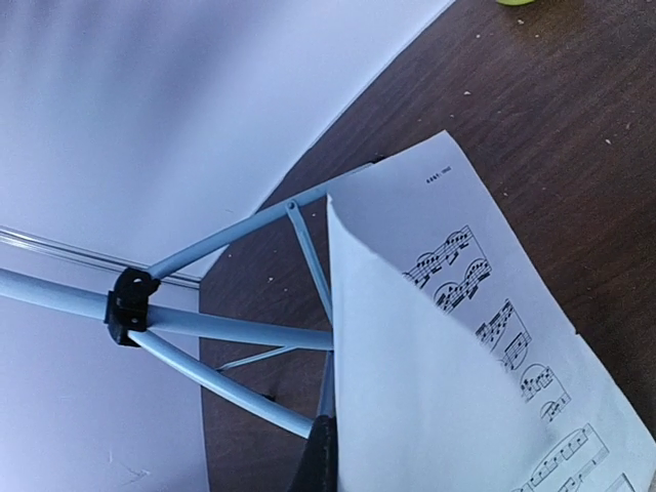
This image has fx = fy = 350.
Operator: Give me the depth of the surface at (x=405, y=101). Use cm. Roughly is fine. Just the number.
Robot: 42
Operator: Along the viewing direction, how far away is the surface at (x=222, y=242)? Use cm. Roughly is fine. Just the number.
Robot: 28
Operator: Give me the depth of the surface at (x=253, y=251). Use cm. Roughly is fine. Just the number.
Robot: 66
